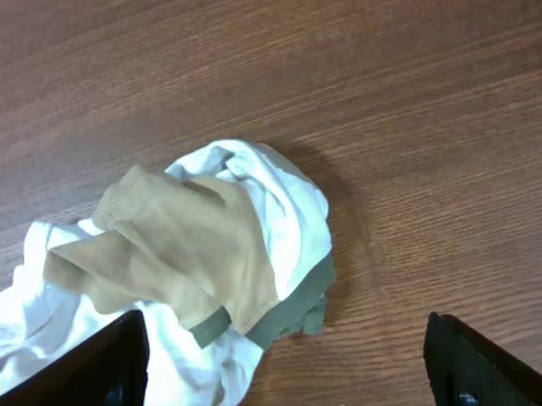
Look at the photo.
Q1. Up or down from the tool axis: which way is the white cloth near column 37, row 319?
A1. It's down in the gripper's frame.

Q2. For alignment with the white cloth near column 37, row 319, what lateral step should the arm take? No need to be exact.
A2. Probably 16 cm to the left.

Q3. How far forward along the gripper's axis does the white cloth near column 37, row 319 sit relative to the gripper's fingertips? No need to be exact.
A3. Close to 12 cm.

